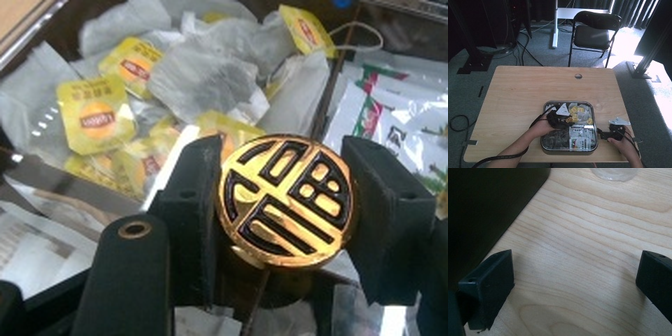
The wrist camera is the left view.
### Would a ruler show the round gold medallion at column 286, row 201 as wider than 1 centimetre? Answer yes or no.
Yes

